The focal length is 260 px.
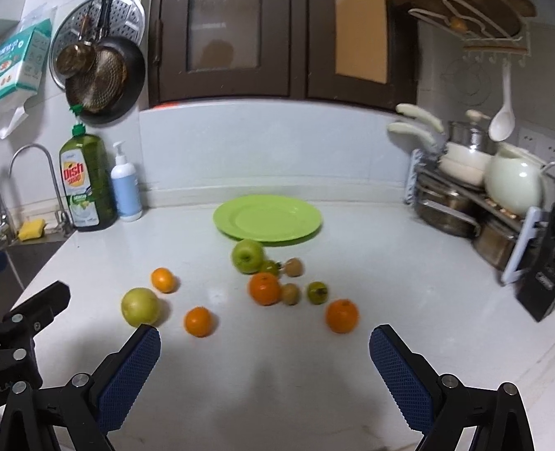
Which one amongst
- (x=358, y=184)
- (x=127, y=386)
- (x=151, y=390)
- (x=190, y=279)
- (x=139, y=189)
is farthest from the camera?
(x=358, y=184)

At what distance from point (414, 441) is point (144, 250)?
49.3cm

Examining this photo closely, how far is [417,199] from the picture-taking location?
0.626 m

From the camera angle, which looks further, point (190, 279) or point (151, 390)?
point (190, 279)

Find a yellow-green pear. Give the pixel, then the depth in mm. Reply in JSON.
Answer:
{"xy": [140, 307], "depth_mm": 249}

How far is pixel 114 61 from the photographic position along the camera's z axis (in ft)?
1.290

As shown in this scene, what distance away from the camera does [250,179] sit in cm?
63.1

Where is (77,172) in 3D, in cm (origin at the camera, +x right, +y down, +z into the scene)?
(-42.3, -12.6, 41.6)

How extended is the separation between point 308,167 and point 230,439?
59.5cm

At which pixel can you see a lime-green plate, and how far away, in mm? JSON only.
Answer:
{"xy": [268, 218], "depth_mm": 546}

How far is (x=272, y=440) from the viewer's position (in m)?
0.161

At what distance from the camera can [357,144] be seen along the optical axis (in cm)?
62.7

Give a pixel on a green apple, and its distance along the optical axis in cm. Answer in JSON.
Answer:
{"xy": [247, 256], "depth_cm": 36.2}

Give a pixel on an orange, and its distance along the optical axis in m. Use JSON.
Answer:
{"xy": [341, 316], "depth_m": 0.269}

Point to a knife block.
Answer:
(551, 263)

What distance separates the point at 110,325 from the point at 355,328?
0.316 metres

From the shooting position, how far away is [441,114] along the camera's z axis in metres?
0.582

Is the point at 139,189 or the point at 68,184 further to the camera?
the point at 139,189

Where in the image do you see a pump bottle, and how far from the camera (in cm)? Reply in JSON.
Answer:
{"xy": [126, 191], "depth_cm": 49.5}

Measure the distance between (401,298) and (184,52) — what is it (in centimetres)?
71.6

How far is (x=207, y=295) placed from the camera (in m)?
0.329

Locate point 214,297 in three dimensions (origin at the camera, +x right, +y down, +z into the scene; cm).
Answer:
(-8.5, 9.7, 32.8)

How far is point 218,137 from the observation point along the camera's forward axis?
22.49 inches
